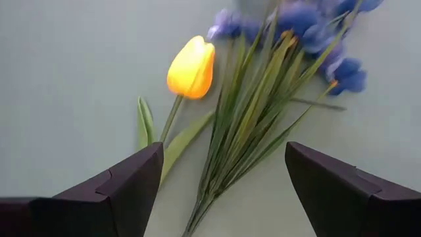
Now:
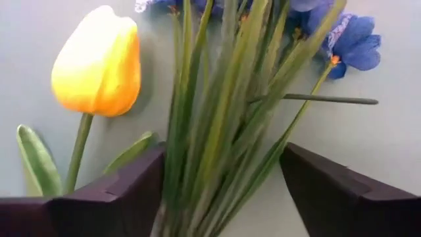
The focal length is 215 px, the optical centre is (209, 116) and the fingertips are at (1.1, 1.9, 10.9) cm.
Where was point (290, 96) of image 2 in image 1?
[301, 102]
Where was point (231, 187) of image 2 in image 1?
[253, 151]
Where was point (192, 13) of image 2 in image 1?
[244, 43]
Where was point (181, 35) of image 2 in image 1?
[232, 54]
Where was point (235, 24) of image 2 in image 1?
[269, 55]
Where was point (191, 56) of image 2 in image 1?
[240, 69]
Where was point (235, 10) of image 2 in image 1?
[270, 47]
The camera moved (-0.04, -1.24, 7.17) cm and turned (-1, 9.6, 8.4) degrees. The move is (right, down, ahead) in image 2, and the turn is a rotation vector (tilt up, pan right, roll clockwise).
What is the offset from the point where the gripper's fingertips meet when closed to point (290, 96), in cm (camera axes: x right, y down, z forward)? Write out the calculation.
In image 1: (301, 102)
Lens distortion: small
Without the rotation = (301, 102) rotated by (1, -9.6, -8.4) degrees = (258, 89)
Disparity in x = 258 − 290 = -32 px
Pixels from centre = 258 − 209 = 49 px
Depth = (focal length × move right − pixels from centre × move ahead) ÷ disparity = (215 × (-0.04) − 49 × 7.17) ÷ (-32) = (-8.6 − 351.33) ÷ (-32) = -359.93 ÷ (-32) = 11.2 cm
Right of the camera = (x − centre x) × depth ÷ focal length = (290 − 209) × 11.2 ÷ 215 = 4.2 cm
Down from the camera = (y − centre y) × depth ÷ focal length = (96 − 116) × 11.2 ÷ 215 = -1.0 cm
Offset = (right, down, depth) − fingertips = (4.2, -1.0, 11.2) − (1.1, 1.9, 10.9) = (3.1, -2.9, 0.3) cm
Between the fingers? no
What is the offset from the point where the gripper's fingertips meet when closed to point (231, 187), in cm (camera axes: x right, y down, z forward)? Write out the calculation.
In image 1: (253, 151)
Lens distortion: small
Without the rotation = (253, 151) rotated by (1, -9.6, -8.4) degrees = (221, 142)
Disparity in y = 142 − 187 = -45 px
Pixels from centre = 142 − 116 = 26 px
Depth = (focal length × move down − pixels from centre × move ahead) ÷ disparity = (215 × (-1.24) − 26 × 7.17) ÷ (-45) = (-266.6 − 186.42) ÷ (-45) = -453.02 ÷ (-45) = 10.1 cm
Right of the camera = (x − centre x) × depth ÷ focal length = (231 − 209) × 10.1 ÷ 215 = 1.0 cm
Down from the camera = (y − centre y) × depth ÷ focal length = (187 − 116) × 10.1 ÷ 215 = 3.3 cm
Offset = (right, down, depth) − fingertips = (1.0, 3.3, 10.1) − (1.1, 1.9, 10.9) = (-0.1, 1.4, -0.8) cm
Between the fingers? maybe
